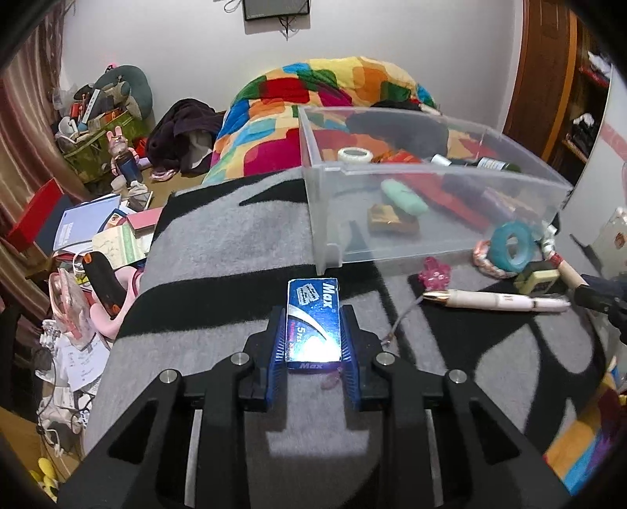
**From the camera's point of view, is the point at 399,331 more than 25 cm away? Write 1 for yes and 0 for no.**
0

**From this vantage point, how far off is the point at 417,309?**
13.5 cm

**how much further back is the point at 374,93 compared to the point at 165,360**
60.8 cm

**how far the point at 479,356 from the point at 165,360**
18.3 cm

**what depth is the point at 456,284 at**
14.6 cm

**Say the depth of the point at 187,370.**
10.9 cm

